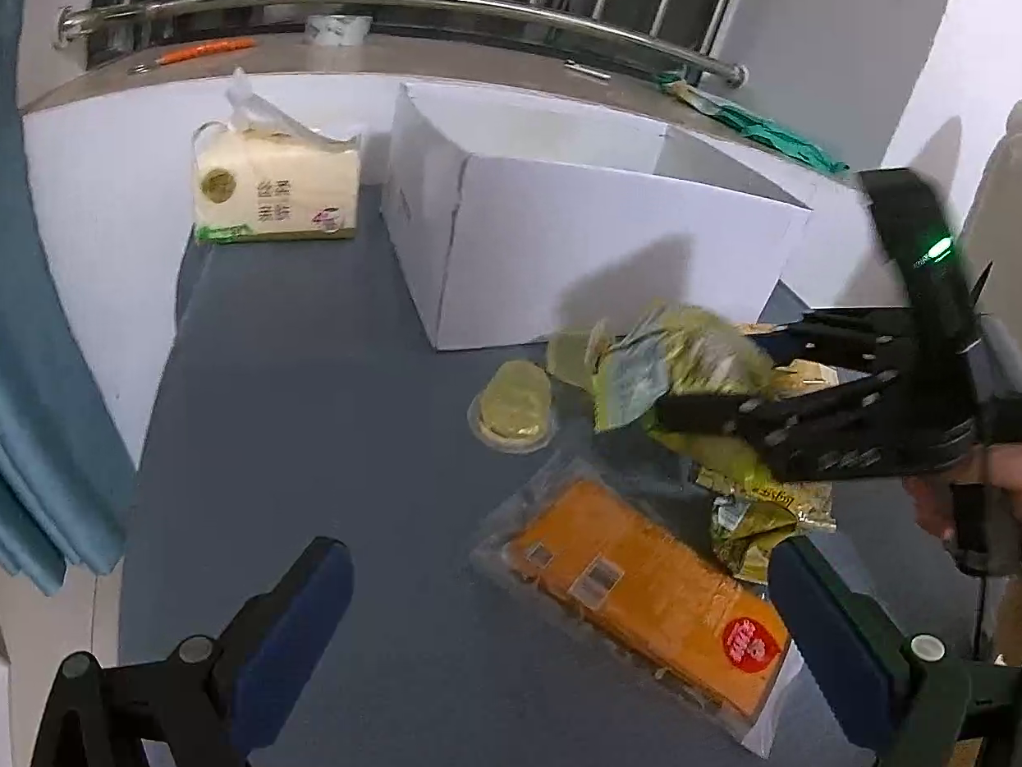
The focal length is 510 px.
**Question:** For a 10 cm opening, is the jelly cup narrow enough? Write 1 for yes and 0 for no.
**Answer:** 1

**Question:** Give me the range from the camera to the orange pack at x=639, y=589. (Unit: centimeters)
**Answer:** 19.2

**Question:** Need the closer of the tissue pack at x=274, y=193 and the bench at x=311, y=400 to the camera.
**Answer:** bench

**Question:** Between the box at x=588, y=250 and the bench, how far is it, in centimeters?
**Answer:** 17.3

